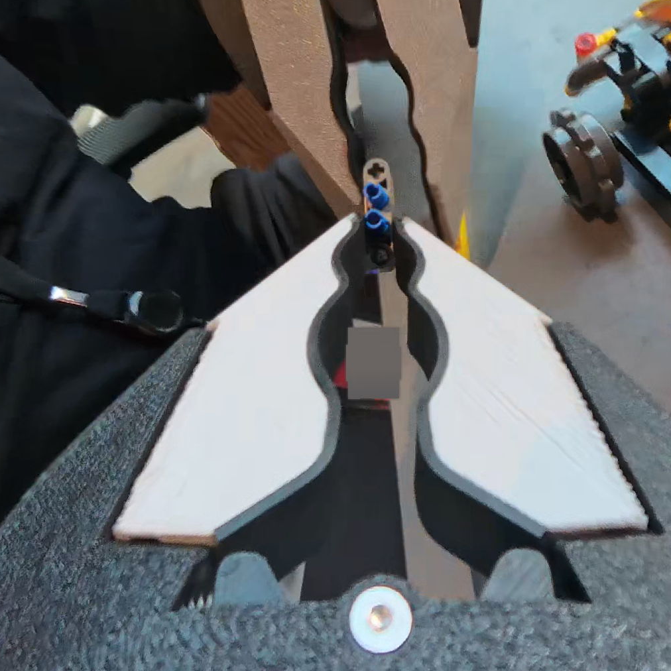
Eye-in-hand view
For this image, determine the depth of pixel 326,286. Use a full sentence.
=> The camera depth at pixel 326,286 is 11 cm.
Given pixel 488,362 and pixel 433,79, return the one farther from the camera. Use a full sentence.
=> Between pixel 488,362 and pixel 433,79, the greater distance from the camera belongs to pixel 433,79.
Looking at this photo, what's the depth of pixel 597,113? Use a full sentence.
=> The camera depth at pixel 597,113 is 20 cm.
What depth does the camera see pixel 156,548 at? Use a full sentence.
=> Pixel 156,548 lies at roughly 7 cm from the camera.
